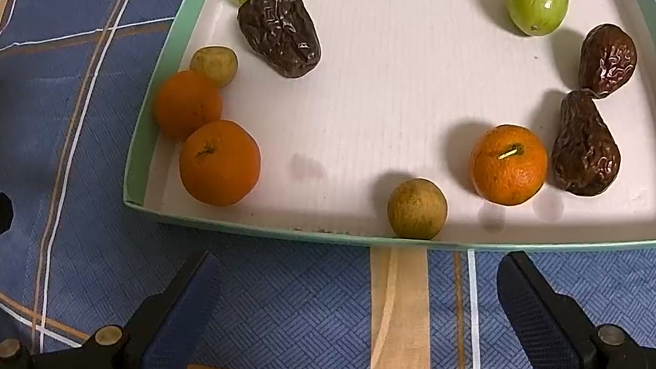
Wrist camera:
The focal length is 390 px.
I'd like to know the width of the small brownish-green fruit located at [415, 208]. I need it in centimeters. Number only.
2.5
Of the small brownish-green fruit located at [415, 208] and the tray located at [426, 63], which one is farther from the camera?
tray
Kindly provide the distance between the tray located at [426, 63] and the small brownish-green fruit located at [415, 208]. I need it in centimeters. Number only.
8.8
